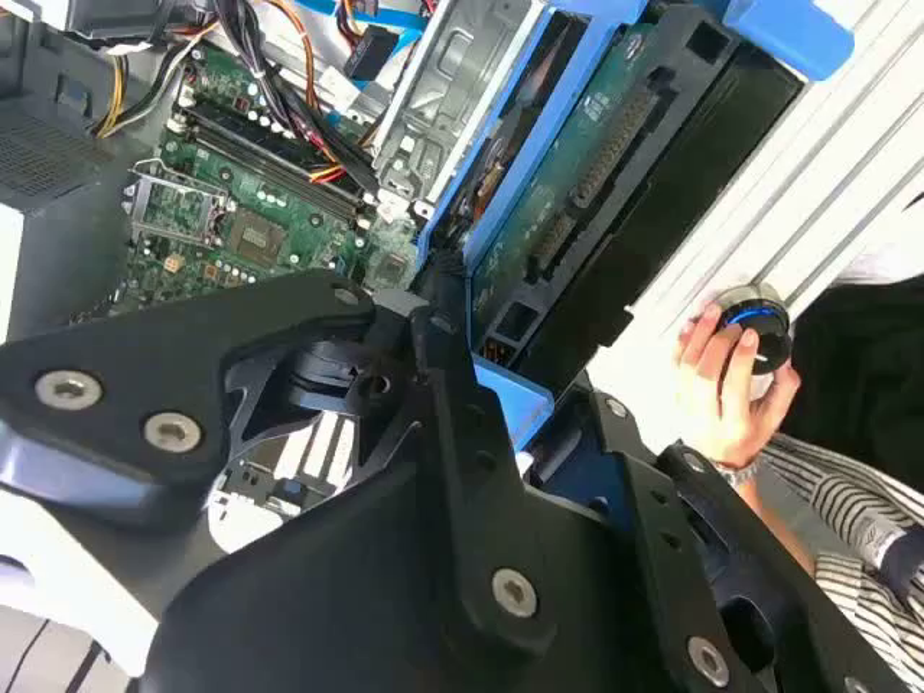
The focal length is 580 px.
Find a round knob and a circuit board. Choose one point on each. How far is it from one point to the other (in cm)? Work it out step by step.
Round knob: pixel (748, 306), depth ~ 48.2 cm
Circuit board: pixel (530, 234), depth ~ 12.3 cm
Offset in the image plane ~ 23.0 cm
Depth offset = 48.2 - 12.3 = 35.9 cm
Straight-line distance = sqrt(offset in the image plane**2 + depth offset**2) = sqrt(23.0**2 + 35.9**2) = 42.6 cm
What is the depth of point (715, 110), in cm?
9.8
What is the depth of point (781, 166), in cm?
44.6
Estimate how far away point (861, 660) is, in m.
0.081
